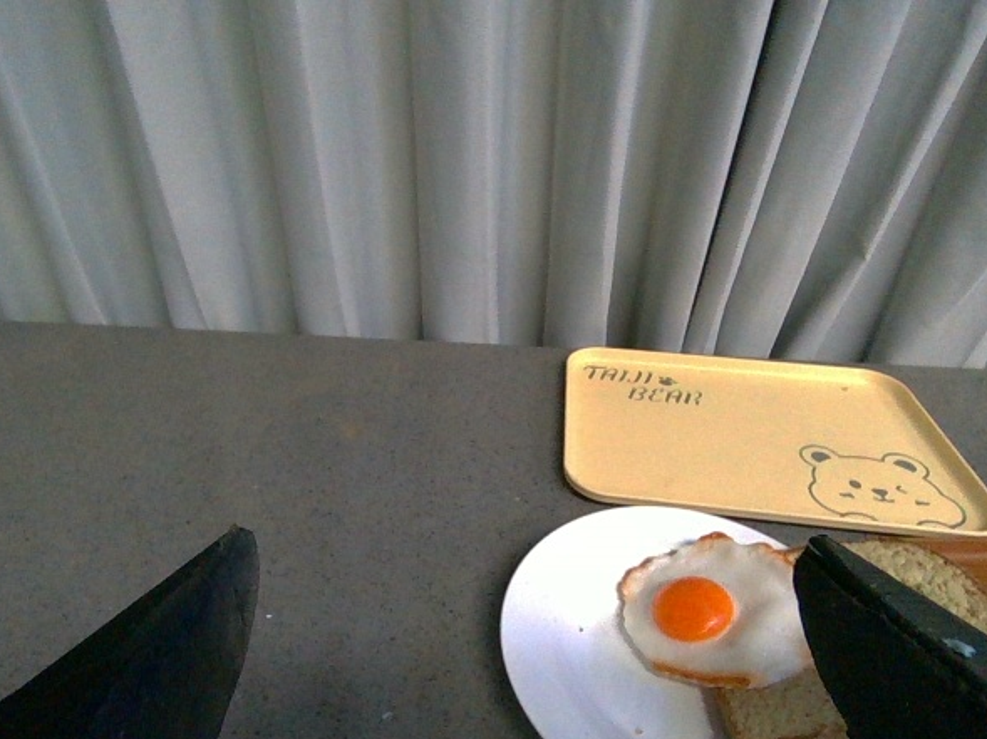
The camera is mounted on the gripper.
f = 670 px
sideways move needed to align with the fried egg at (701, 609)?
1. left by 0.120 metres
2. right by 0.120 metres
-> 2
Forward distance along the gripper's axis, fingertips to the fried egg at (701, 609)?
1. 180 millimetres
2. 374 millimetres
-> 1
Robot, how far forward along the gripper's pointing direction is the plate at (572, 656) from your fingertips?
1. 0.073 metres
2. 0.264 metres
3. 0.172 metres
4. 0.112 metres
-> 3
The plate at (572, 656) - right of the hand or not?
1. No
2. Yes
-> 2
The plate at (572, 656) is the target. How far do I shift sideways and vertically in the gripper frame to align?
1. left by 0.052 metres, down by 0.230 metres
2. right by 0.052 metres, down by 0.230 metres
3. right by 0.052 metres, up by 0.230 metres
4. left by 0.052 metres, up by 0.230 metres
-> 2
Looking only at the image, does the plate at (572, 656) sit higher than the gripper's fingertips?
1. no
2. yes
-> 1
